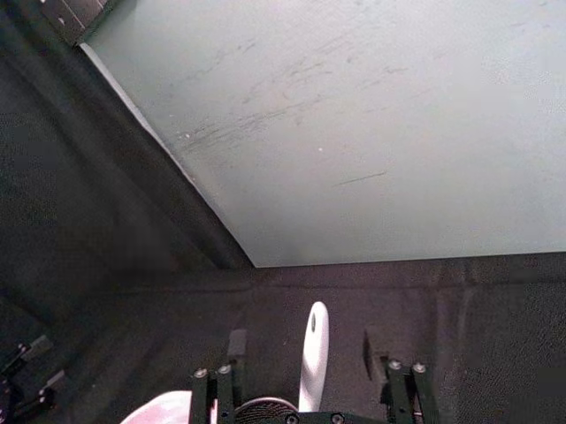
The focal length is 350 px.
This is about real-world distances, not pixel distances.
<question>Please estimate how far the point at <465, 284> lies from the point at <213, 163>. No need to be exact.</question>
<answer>70 centimeters</answer>
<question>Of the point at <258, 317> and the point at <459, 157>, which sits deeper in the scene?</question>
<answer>The point at <459, 157></answer>
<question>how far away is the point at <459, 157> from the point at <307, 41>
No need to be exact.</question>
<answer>34 centimeters</answer>
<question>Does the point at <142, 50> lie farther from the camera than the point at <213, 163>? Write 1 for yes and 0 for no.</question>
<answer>0</answer>
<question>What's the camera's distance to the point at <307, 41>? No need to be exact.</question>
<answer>59 centimeters</answer>
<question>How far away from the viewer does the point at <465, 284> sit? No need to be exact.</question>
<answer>36 centimeters</answer>
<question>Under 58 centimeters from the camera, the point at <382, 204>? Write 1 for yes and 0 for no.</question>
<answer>0</answer>
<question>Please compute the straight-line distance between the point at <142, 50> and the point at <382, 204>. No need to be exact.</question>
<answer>62 centimeters</answer>
